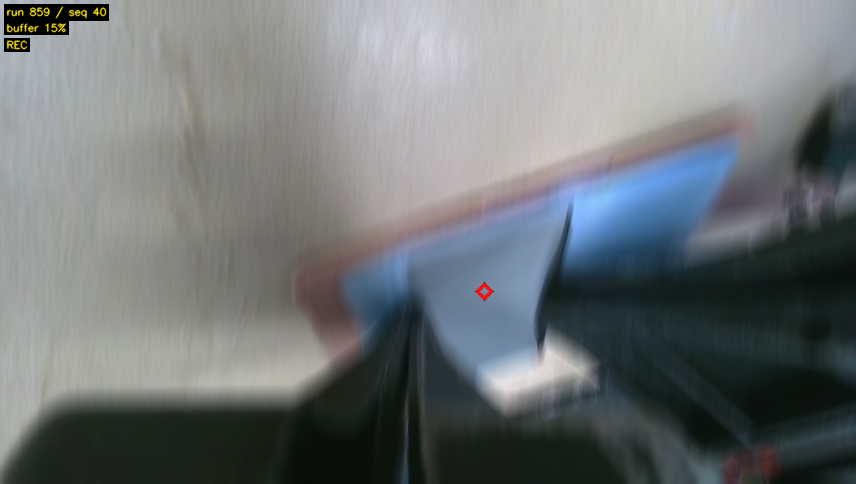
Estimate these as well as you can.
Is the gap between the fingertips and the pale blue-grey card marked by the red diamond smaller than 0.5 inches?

no

